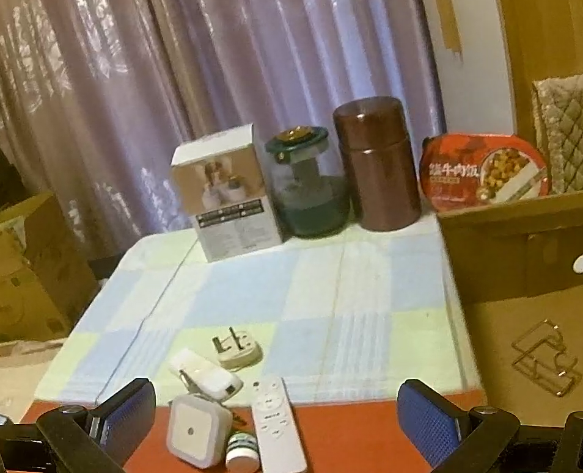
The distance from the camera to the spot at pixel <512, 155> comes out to 619 mm.
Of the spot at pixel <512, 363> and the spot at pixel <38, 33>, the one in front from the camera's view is the spot at pixel <512, 363>.
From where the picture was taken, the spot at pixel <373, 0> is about 1401 mm away.
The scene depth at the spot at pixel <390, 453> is 383 mm.
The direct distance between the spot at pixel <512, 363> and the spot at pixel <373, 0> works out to 1351 mm.
